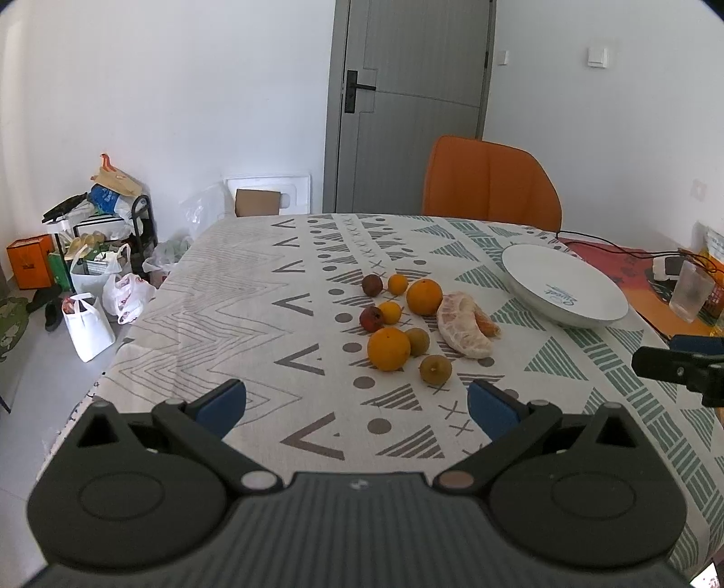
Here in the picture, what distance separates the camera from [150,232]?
1601mm

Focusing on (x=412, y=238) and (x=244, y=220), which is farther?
(x=244, y=220)

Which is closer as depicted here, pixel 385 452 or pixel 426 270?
pixel 385 452

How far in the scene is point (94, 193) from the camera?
1.285 m

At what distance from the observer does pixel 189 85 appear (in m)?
1.289

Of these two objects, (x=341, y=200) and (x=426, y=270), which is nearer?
(x=426, y=270)

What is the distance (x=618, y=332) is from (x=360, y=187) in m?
1.576

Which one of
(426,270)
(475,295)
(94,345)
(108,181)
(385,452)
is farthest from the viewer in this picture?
(108,181)

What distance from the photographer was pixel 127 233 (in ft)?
4.680

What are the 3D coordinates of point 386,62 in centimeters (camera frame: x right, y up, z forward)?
(14.0, 122.1, 139.5)

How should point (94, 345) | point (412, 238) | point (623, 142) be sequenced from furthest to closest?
point (94, 345)
point (623, 142)
point (412, 238)

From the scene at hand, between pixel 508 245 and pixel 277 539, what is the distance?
1.998ft

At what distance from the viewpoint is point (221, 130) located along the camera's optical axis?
1463mm

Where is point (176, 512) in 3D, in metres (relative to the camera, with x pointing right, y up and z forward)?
(-0.033, -0.038, 0.045)

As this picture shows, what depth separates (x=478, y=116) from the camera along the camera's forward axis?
5.276 ft

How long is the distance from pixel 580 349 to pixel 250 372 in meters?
0.359

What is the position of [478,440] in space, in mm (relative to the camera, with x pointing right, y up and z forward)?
(92, -106, 231)

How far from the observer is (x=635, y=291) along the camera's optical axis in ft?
1.619

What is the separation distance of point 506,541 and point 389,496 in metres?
0.023

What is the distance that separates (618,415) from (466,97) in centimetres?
194.9

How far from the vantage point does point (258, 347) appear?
303 millimetres

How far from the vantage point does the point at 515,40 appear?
1171 mm

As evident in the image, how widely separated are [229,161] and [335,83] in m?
0.678
